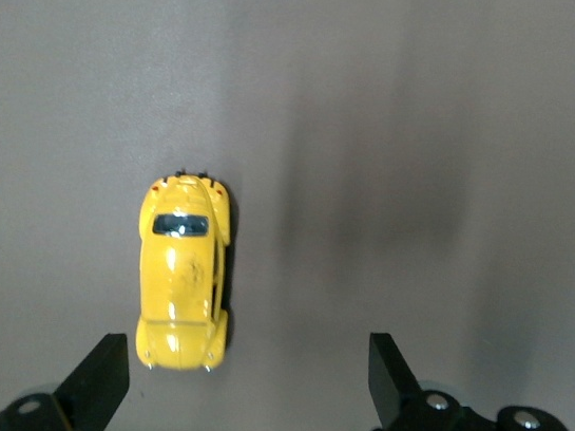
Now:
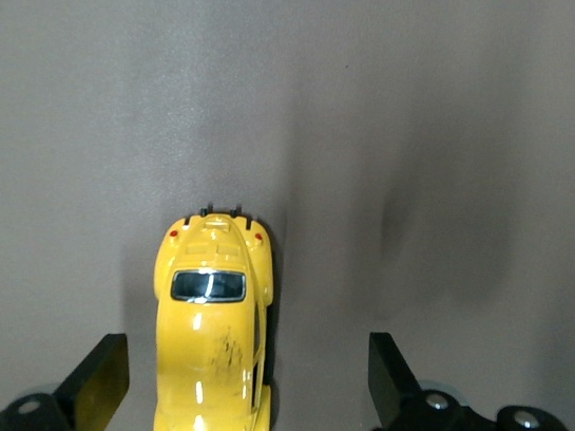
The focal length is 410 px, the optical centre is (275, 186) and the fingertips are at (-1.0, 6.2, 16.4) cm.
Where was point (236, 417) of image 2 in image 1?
[200, 323]
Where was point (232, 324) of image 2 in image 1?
[197, 252]
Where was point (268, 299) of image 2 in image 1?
[226, 240]
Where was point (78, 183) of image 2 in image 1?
[80, 148]
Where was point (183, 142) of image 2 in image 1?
[163, 118]
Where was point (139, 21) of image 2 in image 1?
[132, 25]
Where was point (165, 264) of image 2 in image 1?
[148, 211]
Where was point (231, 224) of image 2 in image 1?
[199, 183]
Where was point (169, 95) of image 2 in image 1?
[153, 82]
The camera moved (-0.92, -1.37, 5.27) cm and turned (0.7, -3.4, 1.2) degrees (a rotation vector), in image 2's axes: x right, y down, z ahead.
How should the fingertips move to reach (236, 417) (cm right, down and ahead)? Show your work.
In image 1: (200, 323)
Lens distortion: small
Without the rotation = (200, 323) rotated by (-0.7, 3.4, -1.2) degrees = (228, 329)
Parallax in y = 329 - 417 = -88 px
Pixels from centre = 329 - 186 = 143 px
Depth = (focal length * move down - pixels from centre * move ahead) / parallax = (410 * (-1.37) - 143 * 5.27) / (-88) = (-561.7 - 753.61) / (-88) = -1315.31 / (-88) = 14.9 cm
Right of the camera = (x - centre x) * depth / focal length = (236 - 275) * 14.9 / 410 = -1.4 cm
Down from the camera = (y - centre y) * depth / focal length = (417 - 186) * 14.9 / 410 = 8.4 cm
Offset = (right, down, depth) - fingertips = (-1.4, 8.4, 14.9) - (-1.0, 6.2, 16.4) = (-0.4, 2.2, -1.5) cm
If I closed now, would that point be between the fingertips? no
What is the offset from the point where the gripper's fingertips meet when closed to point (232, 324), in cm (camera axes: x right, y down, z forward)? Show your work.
In image 1: (197, 252)
Lens distortion: small
Without the rotation = (197, 252) rotated by (-0.7, 3.4, -1.2) degrees = (223, 258)
Parallax in y = 258 - 324 = -66 px
Pixels from centre = 258 - 186 = 72 px
Depth = (focal length * move down - pixels from centre * move ahead) / parallax = (410 * (-1.37) - 72 * 5.27) / (-66) = (-561.7 - 379.44) / (-66) = -941.14 / (-66) = 14.3 cm
Right of the camera = (x - centre x) * depth / focal length = (232 - 275) * 14.3 / 410 = -1.5 cm
Down from the camera = (y - centre y) * depth / focal length = (324 - 186) * 14.3 / 410 = 4.8 cm
Offset = (right, down, depth) - fingertips = (-1.5, 4.8, 14.3) - (-1.0, 6.2, 16.4) = (-0.5, -1.4, -2.1) cm
If I closed now, would that point be between the fingertips? maybe
